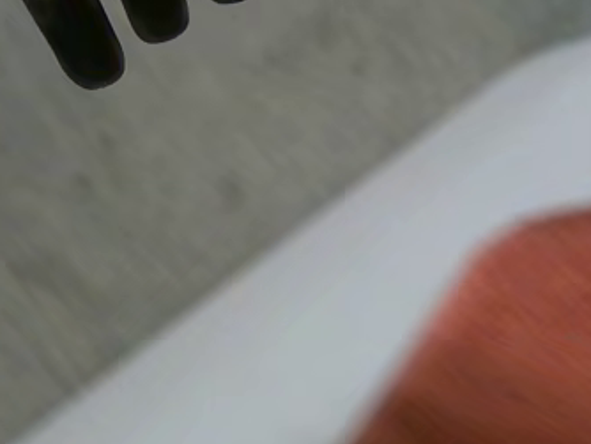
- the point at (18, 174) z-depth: 59 cm
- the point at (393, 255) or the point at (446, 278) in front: the point at (446, 278)
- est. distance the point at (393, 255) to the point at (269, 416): 16 cm
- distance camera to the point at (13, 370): 58 cm
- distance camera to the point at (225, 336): 53 cm
